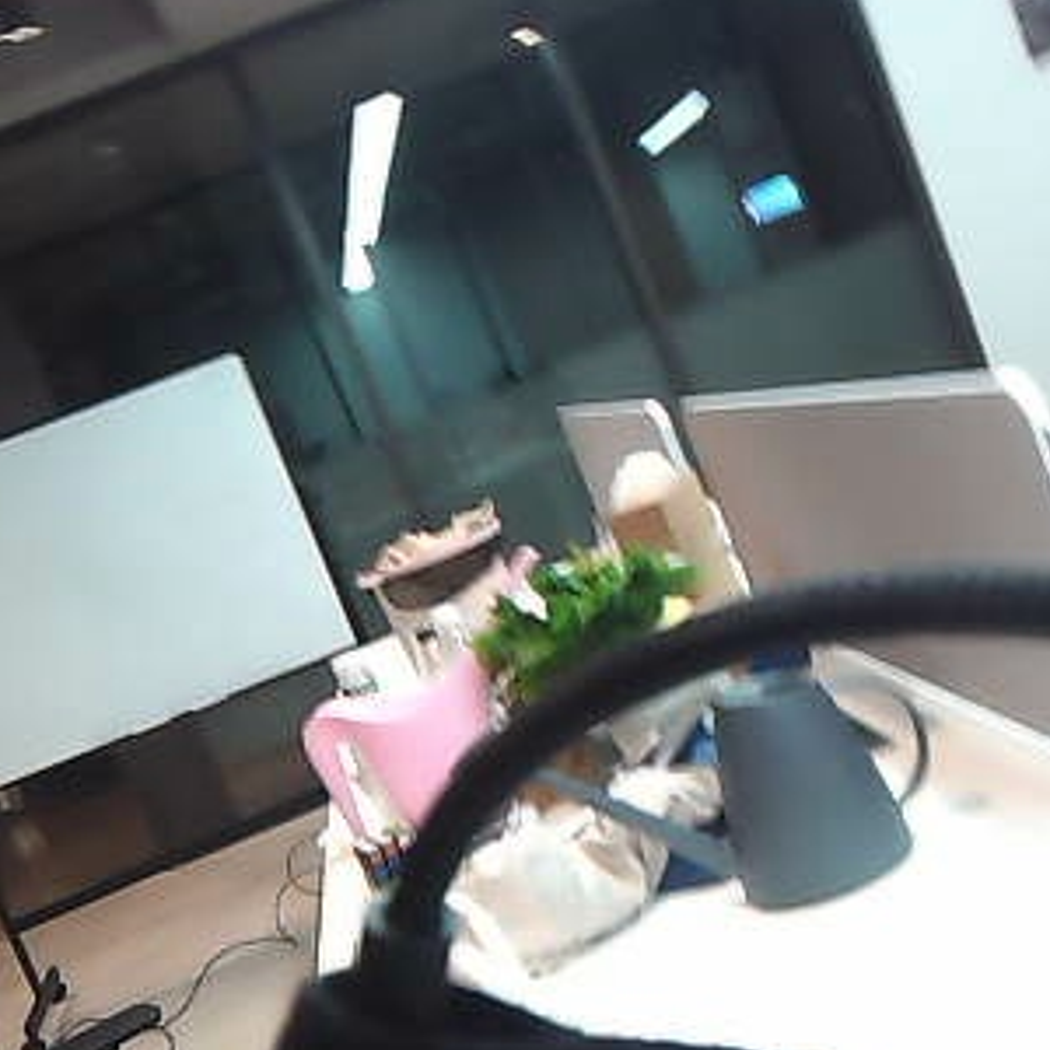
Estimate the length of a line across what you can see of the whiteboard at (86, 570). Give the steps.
Real size ≈ 87.6 cm
Endpoints: (31, 431), (147, 724)
Size in pixels = √((147 − 31)² + (724 − 431)²) = 315 px
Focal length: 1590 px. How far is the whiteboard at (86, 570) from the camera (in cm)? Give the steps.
Depth = focal length × real size / size in pixels = 1590 × 87.6 / 315 = 442.2 cm
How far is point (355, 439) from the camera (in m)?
5.614
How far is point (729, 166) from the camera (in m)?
5.460
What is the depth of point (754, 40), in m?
5.363
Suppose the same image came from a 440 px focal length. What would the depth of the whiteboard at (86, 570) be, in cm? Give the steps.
Depth = focal length × real size / size in pixels = 440 × 87.6 / 315 = 122.4 cm
